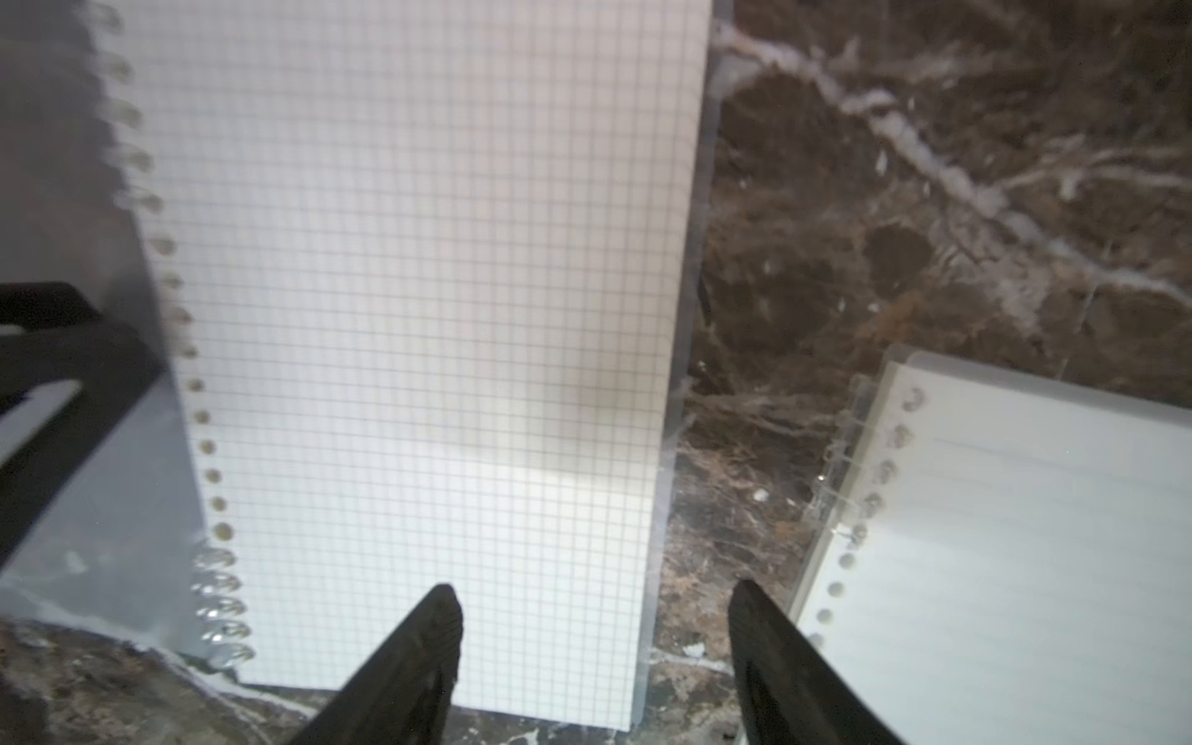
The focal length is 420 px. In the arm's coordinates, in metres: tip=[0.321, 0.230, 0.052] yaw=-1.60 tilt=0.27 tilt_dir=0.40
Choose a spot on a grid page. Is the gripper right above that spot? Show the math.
Grid page: at (407, 195)
Going straight down, the gripper lands at: (609, 512)
Gap right in the image ~ -0.057 m
Gap up in the image ~ 0.088 m
Image right, in the arm's axes = (cos(yaw), sin(yaw)) = (cos(-1.60), sin(-1.60)) = (-0.029, -1.000)
Image up, in the arm's axes = (-sin(yaw), cos(yaw)) = (1.000, -0.029)
Move = gap right * image right + gap up * image up = -0.057 * (-0.029, -1.000) + 0.088 * (1.000, -0.029) = (0.090, 0.054) m
New position = tip + move = (0.321, 0.230) + (0.090, 0.054) = (0.411, 0.284) m
Distance to move = sqrt(0.090**2 + 0.054**2) = 0.105 m
Lined up (within 0.02 m)? 0.105 >= 0.02, so no
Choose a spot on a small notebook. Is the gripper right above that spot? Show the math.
Small notebook: at (995, 593)
Going straight down, the gripper lands at: (609, 512)
Gap right in the image ~ 0.109 m
Gap up in the image ~ -0.012 m
Image right, in the arm's axes = (cos(yaw), sin(yaw)) = (cos(-1.60), sin(-1.60)) = (-0.029, -1.000)
Image up, in the arm's axes = (-sin(yaw), cos(yaw)) = (1.000, -0.029)
Move = gap right * image right + gap up * image up = 0.109 * (-0.029, -1.000) + (-0.012) * (1.000, -0.029) = (-0.015, -0.109) m
New position = tip + move = (0.321, 0.230) + (-0.015, -0.109) = (0.306, 0.121) m
Distance to move = sqrt((-0.015)**2 + (-0.109)**2) = 0.110 m
Lined up (within 0.02 m)? 0.110 >= 0.02, so no
